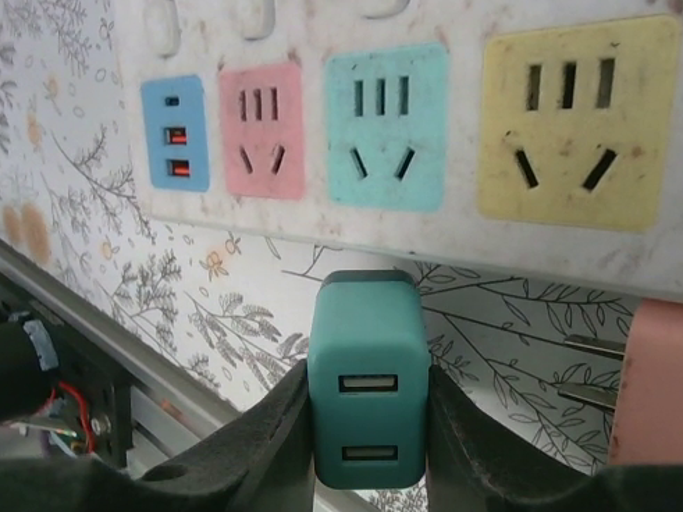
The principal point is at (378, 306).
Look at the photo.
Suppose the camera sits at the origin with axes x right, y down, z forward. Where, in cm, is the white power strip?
(2.8, -3.4, 10.0)

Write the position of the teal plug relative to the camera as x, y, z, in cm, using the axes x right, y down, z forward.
(-0.2, 1.0, 11.3)

